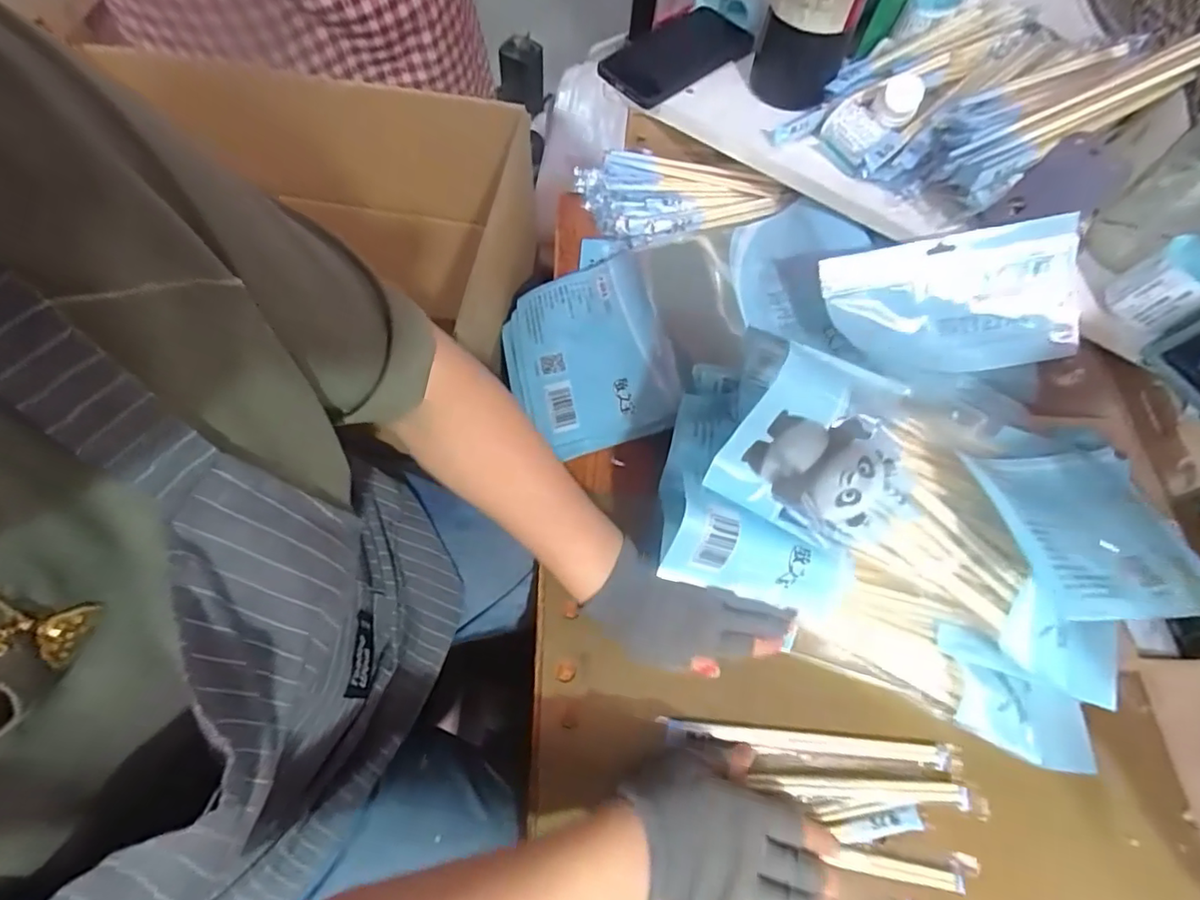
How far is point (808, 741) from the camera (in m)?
0.427
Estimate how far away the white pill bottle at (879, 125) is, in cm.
53.3
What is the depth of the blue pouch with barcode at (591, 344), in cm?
57.3
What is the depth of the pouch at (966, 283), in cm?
49.7
